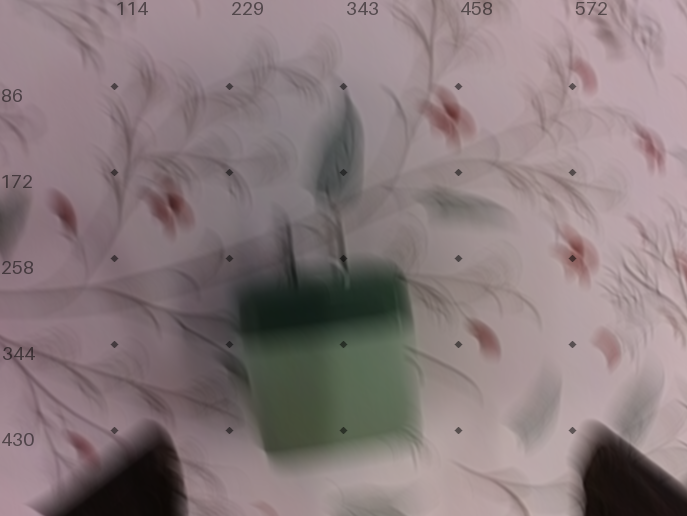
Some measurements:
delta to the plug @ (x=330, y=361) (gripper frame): 1.1 cm left; 1.2 cm up; 2.1 cm forward
